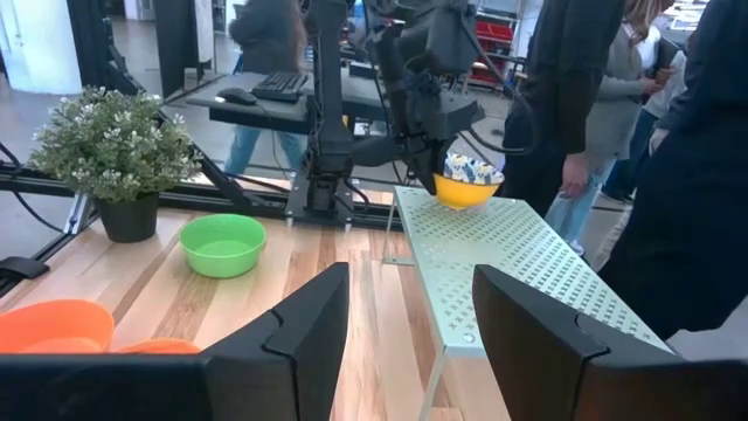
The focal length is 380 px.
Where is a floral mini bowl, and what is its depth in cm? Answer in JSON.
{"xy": [469, 170], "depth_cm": 58.0}
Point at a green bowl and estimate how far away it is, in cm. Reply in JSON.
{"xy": [222, 239], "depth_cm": 60.3}
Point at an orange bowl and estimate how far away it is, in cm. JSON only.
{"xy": [61, 323], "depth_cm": 39.7}
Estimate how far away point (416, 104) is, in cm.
44.8
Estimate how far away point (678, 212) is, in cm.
84.4
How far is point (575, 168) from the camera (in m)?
1.255
